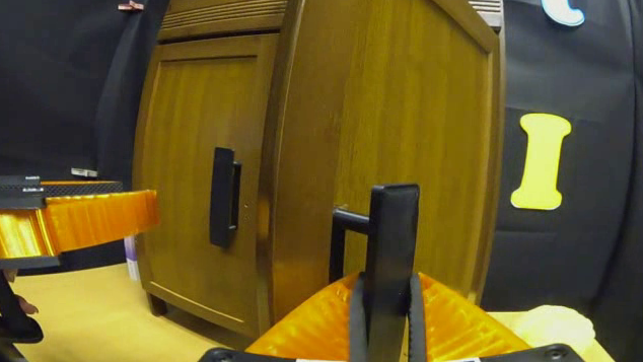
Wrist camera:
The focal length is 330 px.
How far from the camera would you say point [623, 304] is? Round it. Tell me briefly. In camera coordinates, point [623, 304] has a depth of 25 in.
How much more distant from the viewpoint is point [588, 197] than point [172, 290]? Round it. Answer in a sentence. Along the viewing axis, point [588, 197] lies beyond point [172, 290] by 8 in.
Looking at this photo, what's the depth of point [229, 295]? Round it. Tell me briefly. The range from the camera to point [229, 295] is 19 in.
